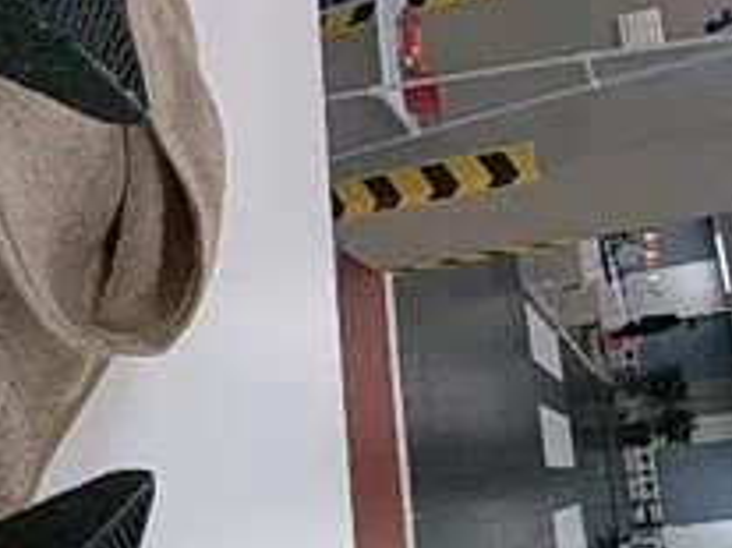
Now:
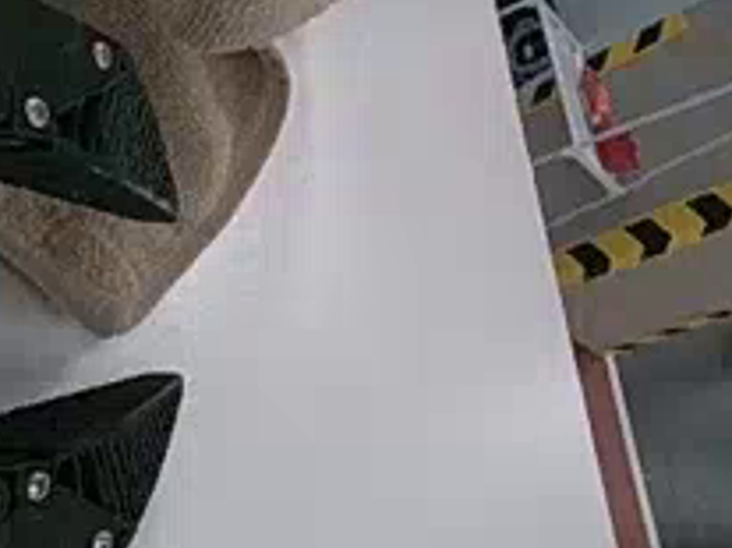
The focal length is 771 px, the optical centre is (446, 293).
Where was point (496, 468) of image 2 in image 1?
[269, 522]
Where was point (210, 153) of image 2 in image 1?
[84, 366]
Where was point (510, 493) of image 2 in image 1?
[277, 539]
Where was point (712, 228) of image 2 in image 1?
[496, 183]
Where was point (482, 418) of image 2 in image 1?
[263, 484]
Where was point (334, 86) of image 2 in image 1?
hidden
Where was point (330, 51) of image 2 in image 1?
hidden
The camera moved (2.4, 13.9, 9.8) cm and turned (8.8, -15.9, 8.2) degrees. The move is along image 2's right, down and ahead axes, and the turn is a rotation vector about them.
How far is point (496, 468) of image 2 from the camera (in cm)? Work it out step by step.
Match in image 1: (269, 522)
Lens distortion: small
Without the rotation = (269, 522) rotated by (-8.8, 15.9, -8.2) degrees = (526, 661)
Parallax in y = 661 - 468 = 193 px
Pixels from centre = 661 - 293 = 368 px
Depth = (focal length * move down - pixels from centre * move ahead) / parallax = (771 * 13.9 - 368 * 9.8) / 193 = (10716.9 - 3606.4) / 193 = 7110.5 / 193 = 36.8 cm
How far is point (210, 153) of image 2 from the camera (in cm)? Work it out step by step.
Match in image 1: (84, 366)
Lens distortion: small
Without the rotation = (84, 366) rotated by (-8.8, 15.9, -8.2) degrees = (335, 511)
Parallax in y = 511 - 153 = 358 px
Pixels from centre = 511 - 293 = 218 px
Depth = (focal length * move down - pixels from centre * move ahead) / parallax = (771 * 13.9 - 218 * 9.8) / 358 = (10716.9 - 2136.4) / 358 = 8580.5 / 358 = 24.0 cm
